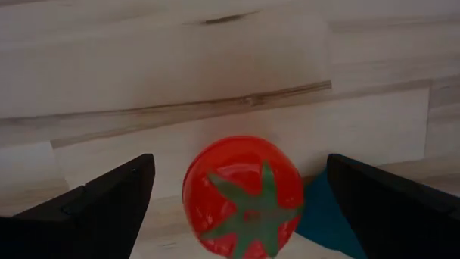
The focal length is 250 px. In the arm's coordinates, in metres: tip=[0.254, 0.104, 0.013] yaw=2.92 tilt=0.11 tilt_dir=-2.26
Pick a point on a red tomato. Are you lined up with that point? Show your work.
Red tomato: pixel (242, 196)
Spot straight below the gripper: (242, 167)
Gap right in the image ≈ -0.002 m
Gap up in the image ≈ -0.006 m
Image right, in the arm's axes = (cos(yaw), sin(yaw)) = (cos(2.92), sin(2.92)) = (-0.976, 0.220)
Image up, in the arm's axes = (-sin(yaw), cos(yaw)) = (-0.220, -0.976)
Move = gap right * image right + gap up * image up = -0.002 * (-0.976, 0.220) + (-0.006) * (-0.220, -0.976) = (0.003, 0.005) m
New position = tip + move = (0.254, 0.104) + (0.003, 0.005) = (0.257, 0.109) m
Length of the move = sqrt(0.003^2 + 0.005^2) = 0.006 m
Lined up (within 0.02 m)? 0.006 < 0.02, so yes
